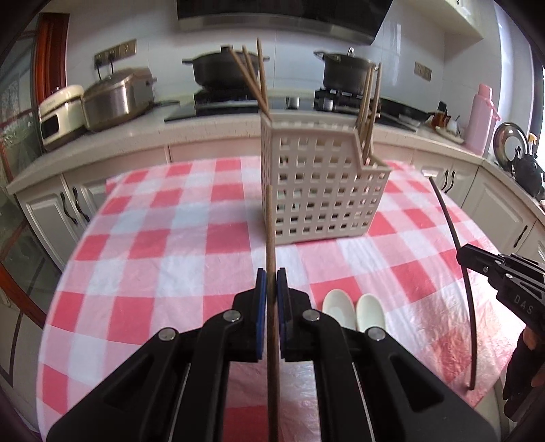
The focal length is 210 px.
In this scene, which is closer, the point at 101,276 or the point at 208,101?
the point at 101,276

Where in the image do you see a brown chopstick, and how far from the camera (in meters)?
(270, 231), 0.157 meters

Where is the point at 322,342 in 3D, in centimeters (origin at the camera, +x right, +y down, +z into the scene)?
(1.7, 4.0, 6.1)

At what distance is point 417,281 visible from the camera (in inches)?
8.52

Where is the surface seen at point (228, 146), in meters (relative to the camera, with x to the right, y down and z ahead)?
(-0.100, -0.179, 0.457)

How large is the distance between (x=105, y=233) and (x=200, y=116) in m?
0.355

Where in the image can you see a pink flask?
(480, 115)

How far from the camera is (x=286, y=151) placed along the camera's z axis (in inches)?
7.15

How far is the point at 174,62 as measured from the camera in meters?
0.685

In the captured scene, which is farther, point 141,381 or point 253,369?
point 253,369

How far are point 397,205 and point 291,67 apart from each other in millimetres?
874

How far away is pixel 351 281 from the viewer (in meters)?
0.221

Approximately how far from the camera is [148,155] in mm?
426

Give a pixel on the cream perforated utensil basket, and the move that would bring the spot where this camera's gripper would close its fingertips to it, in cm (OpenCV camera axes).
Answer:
[316,201], offset (4.9, -5.9, 9.4)

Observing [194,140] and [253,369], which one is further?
[194,140]

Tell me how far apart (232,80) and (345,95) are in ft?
1.326

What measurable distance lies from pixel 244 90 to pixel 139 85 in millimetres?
400

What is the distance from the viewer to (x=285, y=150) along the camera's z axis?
181mm

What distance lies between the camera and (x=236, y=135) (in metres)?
0.432

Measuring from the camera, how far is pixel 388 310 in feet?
0.618
